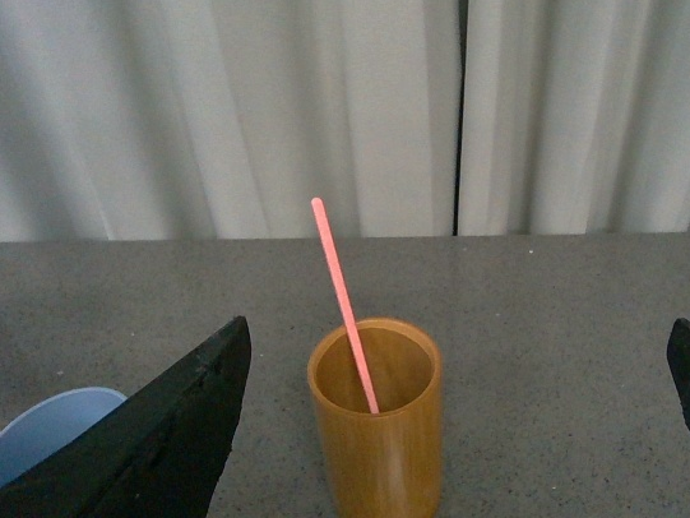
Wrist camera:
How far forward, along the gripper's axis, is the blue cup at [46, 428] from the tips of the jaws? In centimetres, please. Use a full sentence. Moving straight along its axis, the tool tip reaches the level of the blue cup at [46, 428] after 12.4 cm.
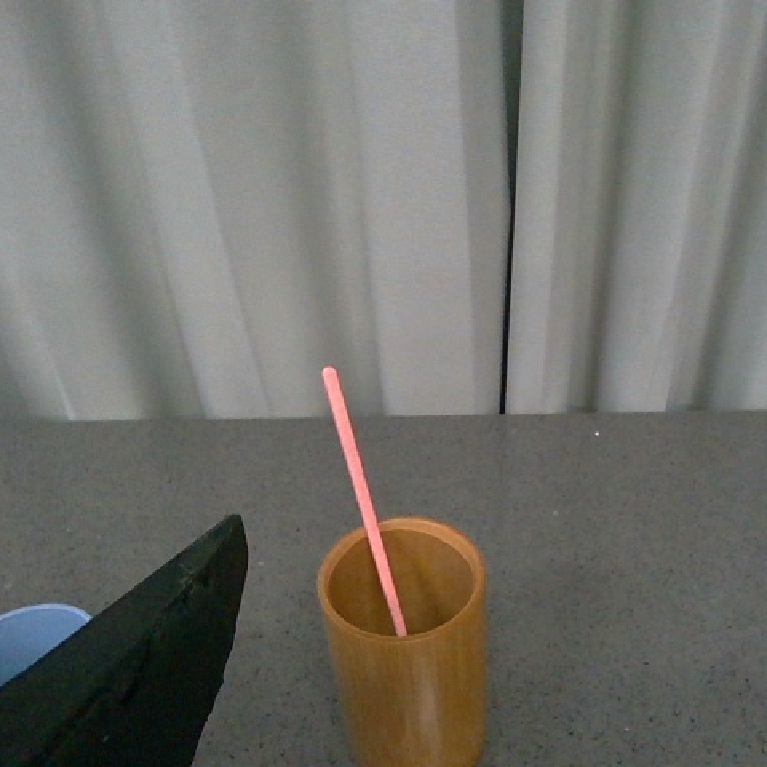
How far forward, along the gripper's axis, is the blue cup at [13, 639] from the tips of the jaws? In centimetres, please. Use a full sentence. Moving straight along its axis, the tool tip reaches the level of the blue cup at [13, 639] after 13.1 cm.
